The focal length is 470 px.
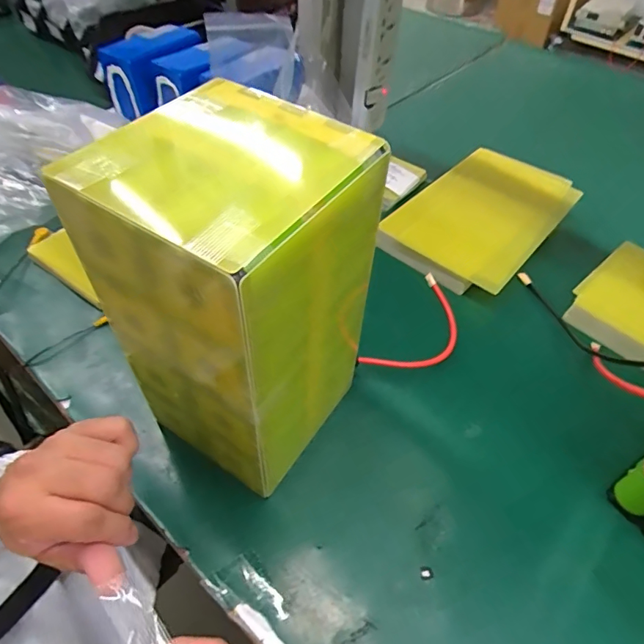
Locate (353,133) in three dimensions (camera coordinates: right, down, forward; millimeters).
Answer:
(19, -114, 287)

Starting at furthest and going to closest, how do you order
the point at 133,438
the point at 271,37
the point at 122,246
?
1. the point at 271,37
2. the point at 133,438
3. the point at 122,246

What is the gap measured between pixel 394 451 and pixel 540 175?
50.8 centimetres

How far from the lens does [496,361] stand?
1.718ft

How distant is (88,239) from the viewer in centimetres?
28.4

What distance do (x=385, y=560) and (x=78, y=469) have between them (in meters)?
0.252

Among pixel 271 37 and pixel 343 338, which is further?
pixel 271 37

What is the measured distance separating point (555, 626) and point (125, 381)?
17.65 inches

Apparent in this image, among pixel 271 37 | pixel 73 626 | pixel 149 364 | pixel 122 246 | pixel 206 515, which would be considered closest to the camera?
pixel 122 246

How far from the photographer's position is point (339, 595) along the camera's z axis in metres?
0.374

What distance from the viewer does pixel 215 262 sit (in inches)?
8.47

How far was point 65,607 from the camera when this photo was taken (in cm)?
49.1

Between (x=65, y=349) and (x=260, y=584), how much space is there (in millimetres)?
326

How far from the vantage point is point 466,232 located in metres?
0.604

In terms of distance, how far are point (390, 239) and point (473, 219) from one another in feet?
0.393

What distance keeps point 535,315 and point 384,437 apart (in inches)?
10.53

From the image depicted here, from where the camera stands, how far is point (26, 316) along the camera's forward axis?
0.542m

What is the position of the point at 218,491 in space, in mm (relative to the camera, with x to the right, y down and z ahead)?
(-94, 154, 430)

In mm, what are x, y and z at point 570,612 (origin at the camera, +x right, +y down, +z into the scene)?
(196, 229, 374)

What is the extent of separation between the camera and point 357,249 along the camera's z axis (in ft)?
1.063

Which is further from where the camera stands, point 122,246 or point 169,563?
point 169,563

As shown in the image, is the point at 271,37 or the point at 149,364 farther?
the point at 271,37

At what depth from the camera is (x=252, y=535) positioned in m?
0.403
